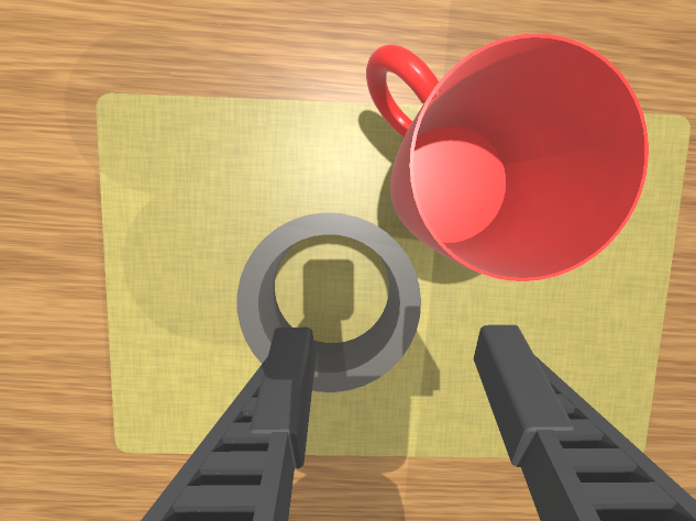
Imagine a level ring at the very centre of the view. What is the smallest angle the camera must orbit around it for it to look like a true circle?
7°.
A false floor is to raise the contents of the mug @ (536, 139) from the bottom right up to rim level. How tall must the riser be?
10.2 cm.
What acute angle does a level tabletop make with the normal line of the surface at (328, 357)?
0°.
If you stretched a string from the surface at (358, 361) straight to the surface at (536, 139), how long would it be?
15.4 cm.
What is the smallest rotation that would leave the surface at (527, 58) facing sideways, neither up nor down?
1°.
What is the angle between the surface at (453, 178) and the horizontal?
0°.
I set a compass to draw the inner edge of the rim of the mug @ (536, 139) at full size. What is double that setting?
8.5 cm.
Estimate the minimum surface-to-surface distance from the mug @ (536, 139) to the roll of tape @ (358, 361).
0.9 cm.
